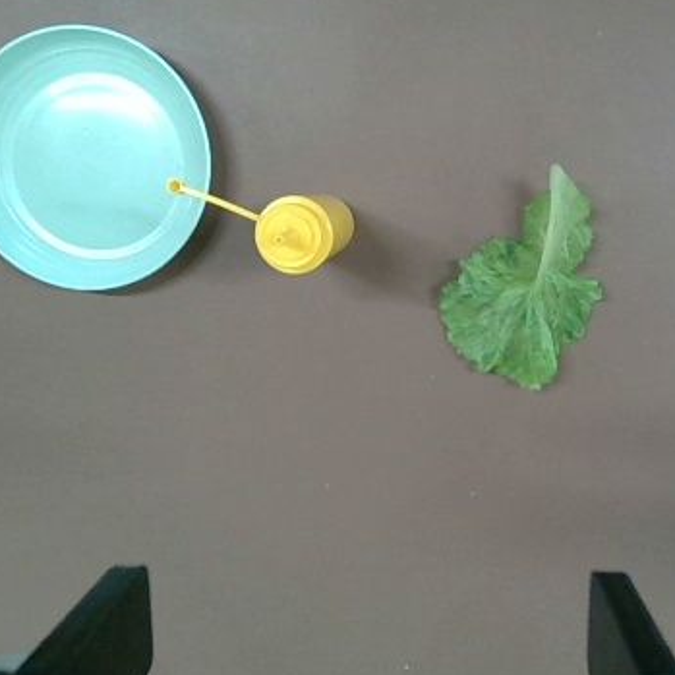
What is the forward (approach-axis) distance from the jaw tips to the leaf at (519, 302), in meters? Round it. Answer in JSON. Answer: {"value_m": 0.43}
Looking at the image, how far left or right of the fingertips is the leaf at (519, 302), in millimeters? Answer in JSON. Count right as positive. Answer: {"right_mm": 88}
